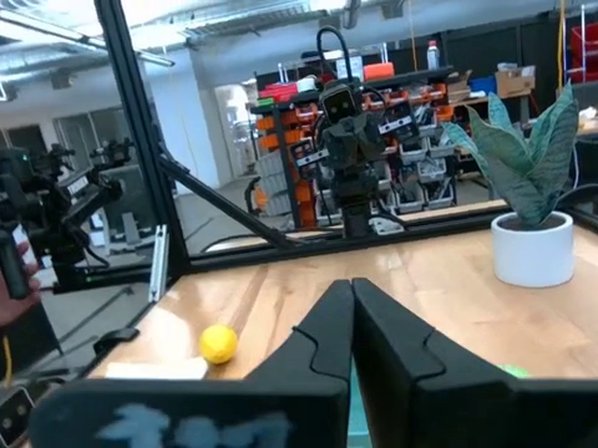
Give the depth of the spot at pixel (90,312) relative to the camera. It's 113.6 inches away.
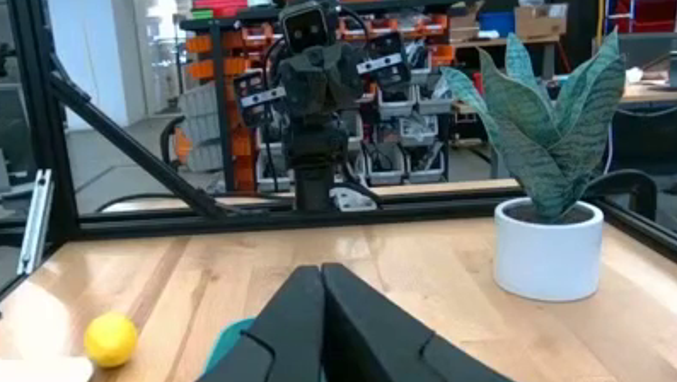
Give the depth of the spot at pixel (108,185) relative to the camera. It's 146.5 inches away.
